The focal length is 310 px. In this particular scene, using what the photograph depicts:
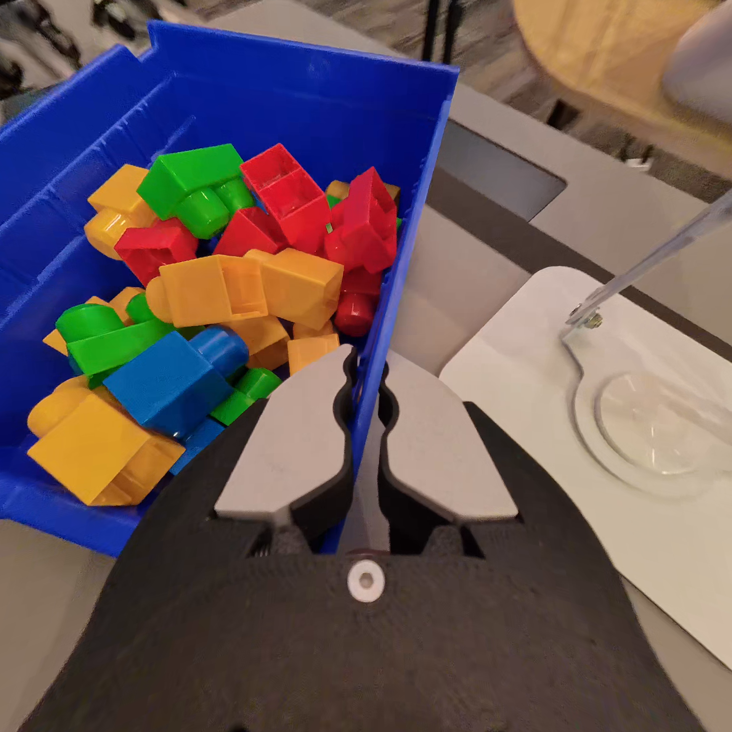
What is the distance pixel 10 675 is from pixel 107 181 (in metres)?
0.27

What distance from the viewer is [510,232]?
0.27 metres

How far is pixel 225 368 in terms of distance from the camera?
15.2 centimetres

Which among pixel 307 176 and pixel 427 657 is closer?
pixel 427 657

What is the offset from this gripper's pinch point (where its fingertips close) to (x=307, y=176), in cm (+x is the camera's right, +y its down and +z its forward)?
(-3.2, -9.3, 1.8)

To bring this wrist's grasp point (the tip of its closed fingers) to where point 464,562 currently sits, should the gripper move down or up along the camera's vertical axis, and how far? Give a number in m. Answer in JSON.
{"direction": "down", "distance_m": 0.041}

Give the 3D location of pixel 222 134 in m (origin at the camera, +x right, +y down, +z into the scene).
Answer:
(-0.111, -0.179, 0.238)

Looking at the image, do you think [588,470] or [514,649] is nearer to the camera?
[514,649]

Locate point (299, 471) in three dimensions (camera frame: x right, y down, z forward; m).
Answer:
(-0.016, 0.025, 0.073)

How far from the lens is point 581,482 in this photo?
183mm

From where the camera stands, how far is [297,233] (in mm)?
168

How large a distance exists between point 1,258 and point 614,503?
1.172ft

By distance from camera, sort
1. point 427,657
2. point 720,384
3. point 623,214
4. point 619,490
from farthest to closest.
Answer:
point 623,214 → point 720,384 → point 619,490 → point 427,657

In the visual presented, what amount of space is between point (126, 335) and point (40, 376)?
76 mm

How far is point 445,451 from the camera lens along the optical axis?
0.08 meters

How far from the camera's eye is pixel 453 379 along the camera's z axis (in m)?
0.21

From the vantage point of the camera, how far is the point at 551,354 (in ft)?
0.71

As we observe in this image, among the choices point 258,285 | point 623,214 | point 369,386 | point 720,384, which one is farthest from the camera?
point 623,214

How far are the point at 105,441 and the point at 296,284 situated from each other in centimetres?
10.9

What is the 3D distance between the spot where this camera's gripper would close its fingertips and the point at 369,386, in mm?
43

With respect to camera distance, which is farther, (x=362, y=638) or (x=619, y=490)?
(x=619, y=490)

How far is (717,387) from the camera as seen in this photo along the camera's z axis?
0.20 meters

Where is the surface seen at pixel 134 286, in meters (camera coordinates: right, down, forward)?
(-0.168, -0.058, 0.223)

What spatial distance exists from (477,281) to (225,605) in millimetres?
252

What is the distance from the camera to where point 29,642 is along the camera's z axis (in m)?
0.15

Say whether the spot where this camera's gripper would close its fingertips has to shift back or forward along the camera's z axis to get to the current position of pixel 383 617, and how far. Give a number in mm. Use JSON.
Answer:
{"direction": "back", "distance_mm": 99}

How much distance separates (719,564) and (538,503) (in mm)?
197
